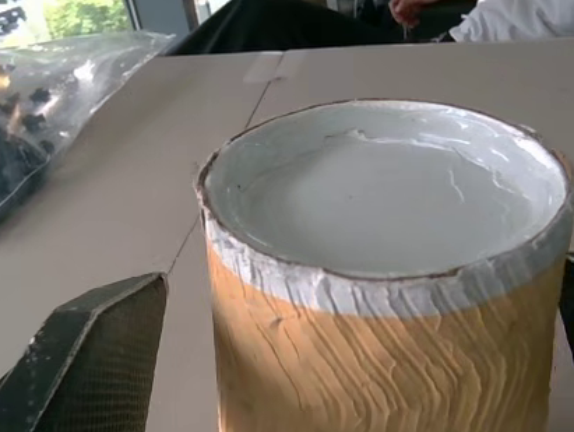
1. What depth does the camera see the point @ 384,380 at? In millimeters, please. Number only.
69
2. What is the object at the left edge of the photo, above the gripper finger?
A clear plastic bag
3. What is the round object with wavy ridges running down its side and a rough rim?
It is a cylindrical container, like a pot or cup, with a recessed top.
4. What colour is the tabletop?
The tabletop is a light greyish beige.
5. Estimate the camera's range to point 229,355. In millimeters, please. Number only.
82
